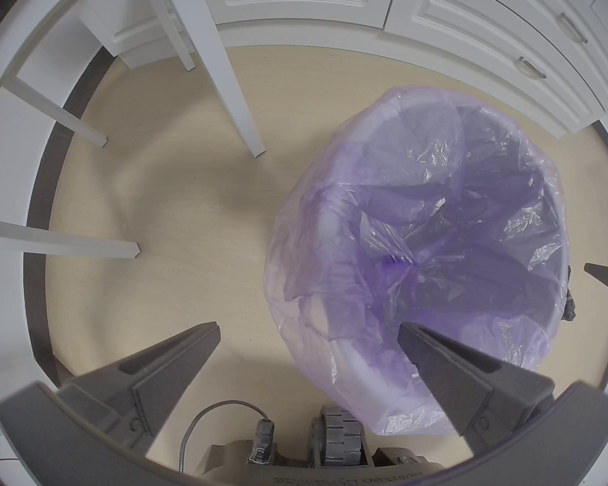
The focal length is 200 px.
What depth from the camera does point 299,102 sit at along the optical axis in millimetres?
355

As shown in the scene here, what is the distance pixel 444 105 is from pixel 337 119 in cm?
28.8

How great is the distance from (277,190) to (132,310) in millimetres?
410

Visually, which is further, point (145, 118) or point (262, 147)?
point (145, 118)

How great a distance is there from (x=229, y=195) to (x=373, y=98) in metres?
0.367

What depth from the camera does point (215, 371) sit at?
0.326m

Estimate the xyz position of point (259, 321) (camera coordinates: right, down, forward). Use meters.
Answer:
(-0.079, 0.138, 0.330)

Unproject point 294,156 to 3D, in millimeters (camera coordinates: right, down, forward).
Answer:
(-19, -160, 347)

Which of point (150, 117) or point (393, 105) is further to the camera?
point (150, 117)

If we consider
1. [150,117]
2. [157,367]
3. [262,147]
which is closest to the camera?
[157,367]

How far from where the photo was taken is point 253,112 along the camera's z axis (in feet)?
1.171

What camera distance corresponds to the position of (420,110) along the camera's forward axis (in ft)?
0.358

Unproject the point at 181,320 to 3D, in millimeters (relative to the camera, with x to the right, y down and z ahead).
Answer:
(-238, 152, 335)

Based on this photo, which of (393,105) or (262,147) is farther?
(262,147)

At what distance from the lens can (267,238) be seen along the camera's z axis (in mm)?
339

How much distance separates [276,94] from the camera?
358 mm

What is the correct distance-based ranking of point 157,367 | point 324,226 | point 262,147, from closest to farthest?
point 157,367
point 324,226
point 262,147

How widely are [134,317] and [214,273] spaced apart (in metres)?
0.235

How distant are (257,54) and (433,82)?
1.511ft

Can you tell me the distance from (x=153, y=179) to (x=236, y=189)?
0.675 feet

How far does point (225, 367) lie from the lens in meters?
0.326

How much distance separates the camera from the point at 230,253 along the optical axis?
0.339m

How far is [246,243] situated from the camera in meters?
0.339
